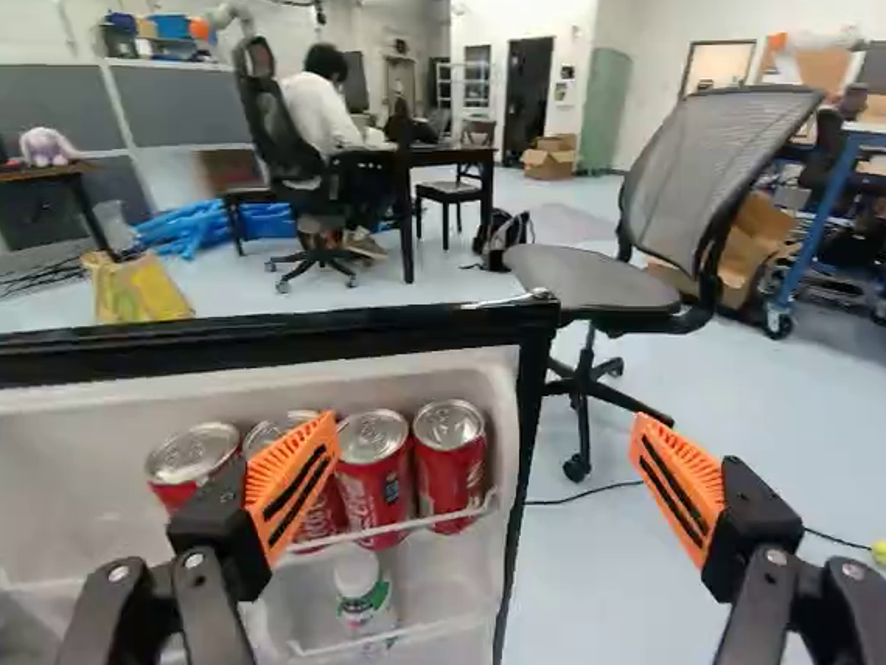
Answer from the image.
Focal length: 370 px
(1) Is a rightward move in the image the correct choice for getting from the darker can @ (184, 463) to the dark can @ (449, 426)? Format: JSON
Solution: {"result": "yes"}
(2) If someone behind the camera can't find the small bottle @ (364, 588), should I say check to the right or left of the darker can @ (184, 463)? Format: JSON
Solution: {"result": "right"}
